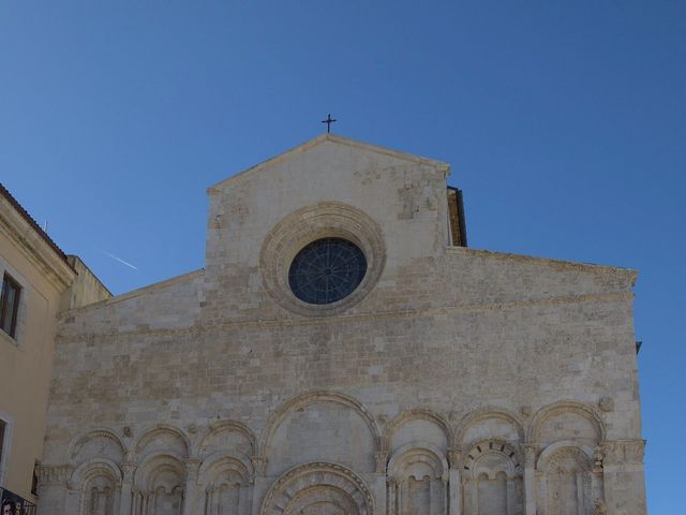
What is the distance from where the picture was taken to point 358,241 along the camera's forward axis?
68.1 ft

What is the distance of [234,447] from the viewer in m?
19.5

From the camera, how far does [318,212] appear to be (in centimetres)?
2100

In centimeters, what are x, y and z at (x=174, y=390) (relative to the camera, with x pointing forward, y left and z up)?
(2006, 272, -213)

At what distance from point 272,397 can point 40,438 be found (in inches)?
154

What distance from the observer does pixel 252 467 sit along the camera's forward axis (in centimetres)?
1925

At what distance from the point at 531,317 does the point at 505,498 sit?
2789 millimetres

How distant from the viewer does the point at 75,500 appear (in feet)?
64.9

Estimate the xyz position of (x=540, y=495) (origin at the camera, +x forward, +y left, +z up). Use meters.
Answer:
(17.98, -2.85, -3.42)

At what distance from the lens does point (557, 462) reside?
1820 centimetres

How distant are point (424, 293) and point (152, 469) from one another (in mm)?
5141

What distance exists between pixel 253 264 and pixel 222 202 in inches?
54.2

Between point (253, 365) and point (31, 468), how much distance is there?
3900 millimetres

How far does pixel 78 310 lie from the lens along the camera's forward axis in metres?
21.1

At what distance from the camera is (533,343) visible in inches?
744

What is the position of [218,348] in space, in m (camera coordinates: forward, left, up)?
(20.17, 2.02, -1.46)

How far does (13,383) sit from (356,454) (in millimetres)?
5478

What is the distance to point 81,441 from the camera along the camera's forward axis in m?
20.2
